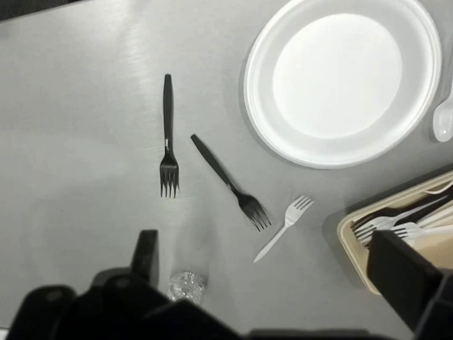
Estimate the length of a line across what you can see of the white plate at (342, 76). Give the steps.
Physical size ~ 22.5 cm
Opposite edges: (244, 84), (437, 84)
Apparent size = 437 - 244 = 193 px
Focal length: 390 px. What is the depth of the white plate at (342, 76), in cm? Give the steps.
Depth = focal length * physical size / apparent size = 390 * 22.5 / 193 = 45.5 cm
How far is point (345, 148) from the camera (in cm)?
51.8
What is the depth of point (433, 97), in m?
0.487
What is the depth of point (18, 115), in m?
0.578
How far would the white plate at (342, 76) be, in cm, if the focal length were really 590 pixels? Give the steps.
Depth = focal length * physical size / apparent size = 590 * 22.5 / 193 = 68.8 cm
